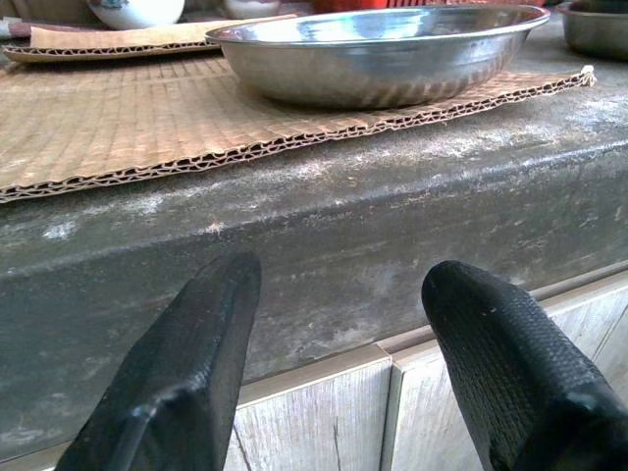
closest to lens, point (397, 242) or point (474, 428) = point (474, 428)
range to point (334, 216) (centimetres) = 13.4
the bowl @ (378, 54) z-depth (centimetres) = 14.8
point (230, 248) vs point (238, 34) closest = point (230, 248)
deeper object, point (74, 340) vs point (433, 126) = point (433, 126)
